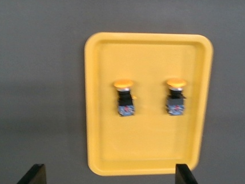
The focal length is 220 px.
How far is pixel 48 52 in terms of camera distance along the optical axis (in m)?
0.473

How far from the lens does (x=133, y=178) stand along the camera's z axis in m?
0.577

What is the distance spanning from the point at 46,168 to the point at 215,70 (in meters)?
0.475

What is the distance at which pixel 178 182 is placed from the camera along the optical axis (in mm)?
139

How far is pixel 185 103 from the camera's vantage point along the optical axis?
0.527 metres

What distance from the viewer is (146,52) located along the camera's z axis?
0.487 meters

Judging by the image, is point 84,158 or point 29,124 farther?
point 84,158

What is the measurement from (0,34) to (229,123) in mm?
568

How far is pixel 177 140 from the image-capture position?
0.553 metres

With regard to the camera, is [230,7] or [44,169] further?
[230,7]

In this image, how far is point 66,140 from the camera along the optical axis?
1.747ft

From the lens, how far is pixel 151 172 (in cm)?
54.8

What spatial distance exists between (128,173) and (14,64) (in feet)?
1.210

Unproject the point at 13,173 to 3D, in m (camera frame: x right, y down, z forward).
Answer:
(-0.274, 0.205, 0.547)

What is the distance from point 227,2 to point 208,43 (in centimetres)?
9.8

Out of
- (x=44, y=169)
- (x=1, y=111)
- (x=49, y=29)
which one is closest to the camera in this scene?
(x=44, y=169)

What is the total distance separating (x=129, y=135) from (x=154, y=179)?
15.0 cm

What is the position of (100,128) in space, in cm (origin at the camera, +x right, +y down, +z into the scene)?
(-5.2, 8.8, 52.6)

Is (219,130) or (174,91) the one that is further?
(219,130)

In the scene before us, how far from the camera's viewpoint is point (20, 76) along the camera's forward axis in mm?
483

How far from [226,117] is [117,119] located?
10.67 inches

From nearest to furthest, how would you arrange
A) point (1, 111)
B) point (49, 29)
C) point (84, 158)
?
point (49, 29) → point (1, 111) → point (84, 158)

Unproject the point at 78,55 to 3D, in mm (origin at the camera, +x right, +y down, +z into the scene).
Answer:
(-96, -79, 480)
